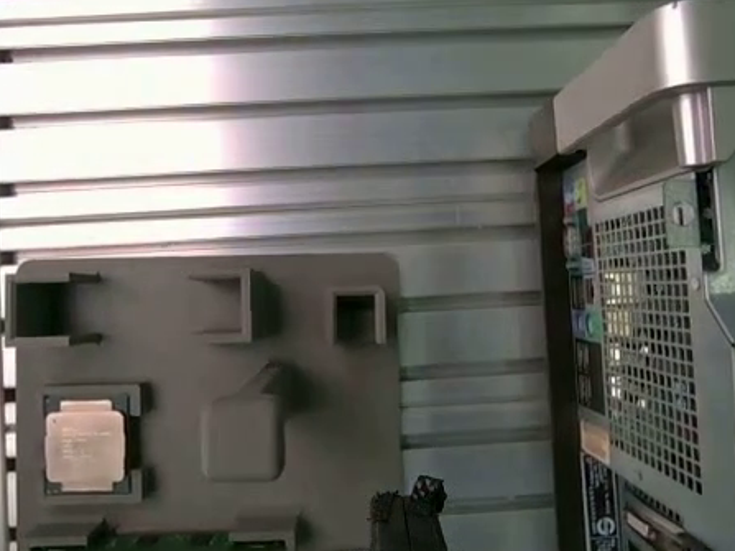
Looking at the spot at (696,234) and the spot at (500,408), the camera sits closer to the spot at (696,234).
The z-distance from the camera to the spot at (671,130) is 237 mm.
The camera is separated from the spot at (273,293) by 376 mm.
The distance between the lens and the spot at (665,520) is 301 mm.
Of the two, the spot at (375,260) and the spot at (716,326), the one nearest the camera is the spot at (716,326).
